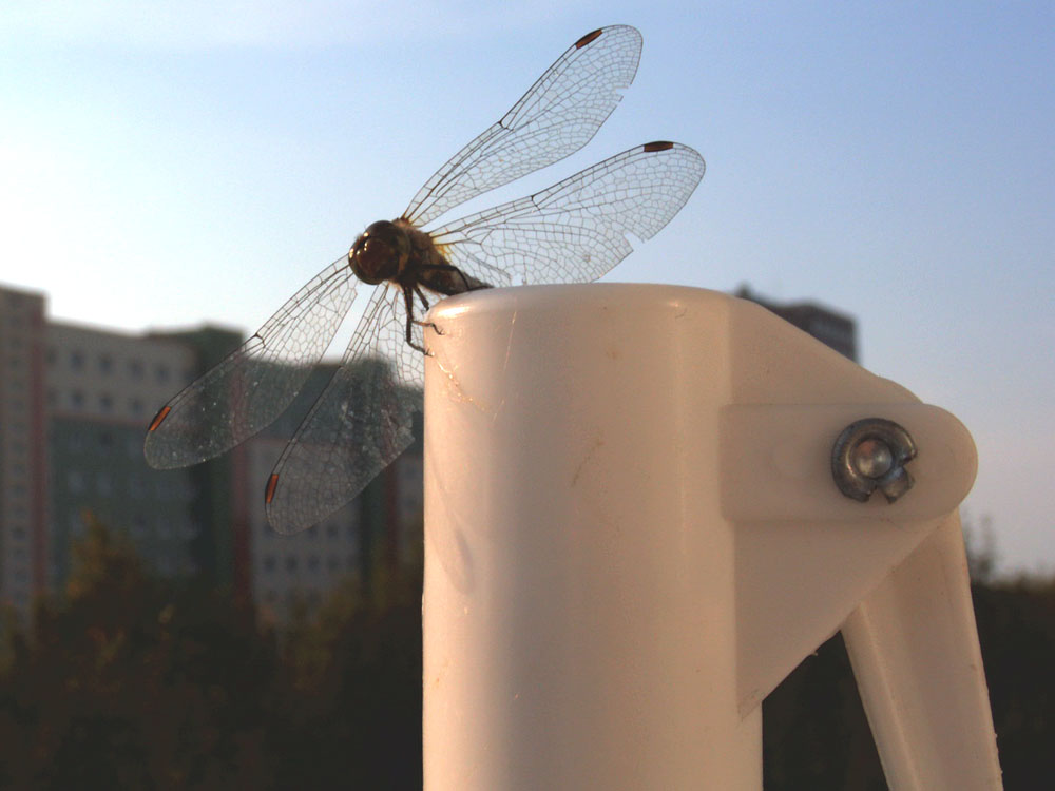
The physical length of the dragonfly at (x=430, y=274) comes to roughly 62 mm.
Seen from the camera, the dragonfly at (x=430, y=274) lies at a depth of 157 mm.
